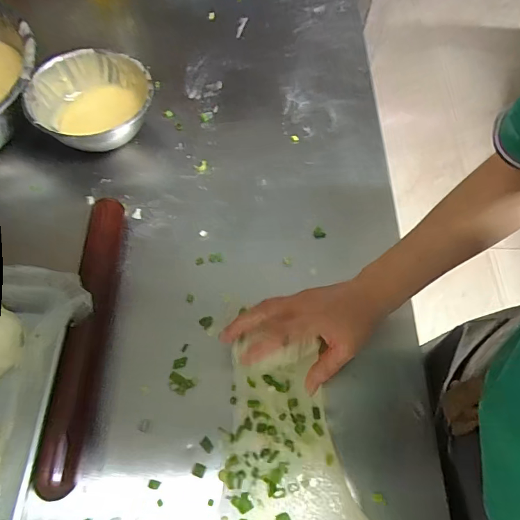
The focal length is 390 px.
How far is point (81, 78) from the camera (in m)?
0.527
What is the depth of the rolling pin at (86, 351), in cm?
44.0
